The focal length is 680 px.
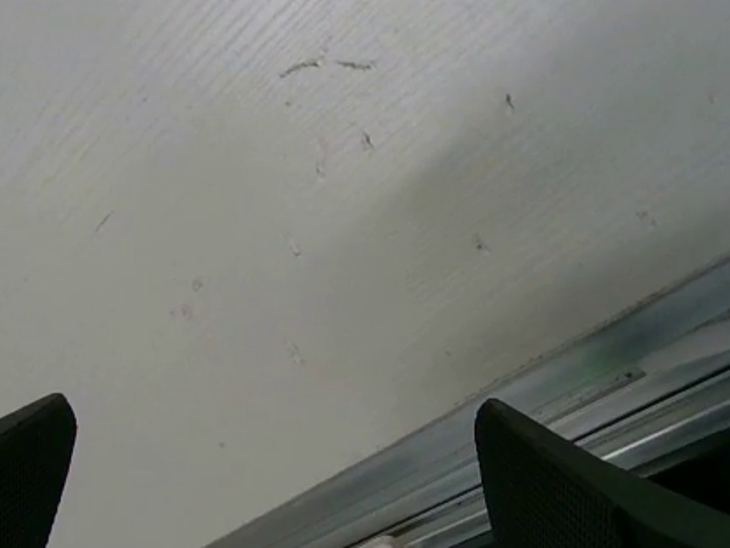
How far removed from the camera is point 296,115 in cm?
25.1

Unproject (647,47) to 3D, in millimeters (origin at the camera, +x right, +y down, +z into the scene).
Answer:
(83, -67, 216)

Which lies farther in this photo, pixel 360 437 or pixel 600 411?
pixel 360 437

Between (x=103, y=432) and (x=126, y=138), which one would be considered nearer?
(x=126, y=138)

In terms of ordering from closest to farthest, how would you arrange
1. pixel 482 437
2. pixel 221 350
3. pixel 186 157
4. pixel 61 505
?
pixel 482 437, pixel 186 157, pixel 221 350, pixel 61 505

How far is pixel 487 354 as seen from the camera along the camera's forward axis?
261 mm

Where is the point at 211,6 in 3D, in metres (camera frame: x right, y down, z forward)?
(-0.055, -0.095, 0.247)

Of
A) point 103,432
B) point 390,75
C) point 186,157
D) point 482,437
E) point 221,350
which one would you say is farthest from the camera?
point 103,432

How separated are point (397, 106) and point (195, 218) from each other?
0.308 ft

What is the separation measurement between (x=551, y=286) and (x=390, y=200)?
0.212 ft

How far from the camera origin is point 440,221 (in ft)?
0.82

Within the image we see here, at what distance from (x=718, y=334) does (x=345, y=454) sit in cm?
15.0

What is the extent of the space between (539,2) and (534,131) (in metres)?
0.04

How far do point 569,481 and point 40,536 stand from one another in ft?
0.32

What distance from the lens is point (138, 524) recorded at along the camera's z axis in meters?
0.34

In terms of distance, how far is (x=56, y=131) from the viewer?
0.28 m

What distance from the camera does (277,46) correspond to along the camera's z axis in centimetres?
24.5

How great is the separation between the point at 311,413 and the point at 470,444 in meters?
0.07

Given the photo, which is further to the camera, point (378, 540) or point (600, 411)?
point (378, 540)

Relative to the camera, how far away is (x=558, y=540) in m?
0.10

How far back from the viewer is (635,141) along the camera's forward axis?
225 mm

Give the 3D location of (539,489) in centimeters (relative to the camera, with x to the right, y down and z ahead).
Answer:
(2.8, 3.5, 11.0)

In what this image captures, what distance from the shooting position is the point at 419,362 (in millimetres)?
270
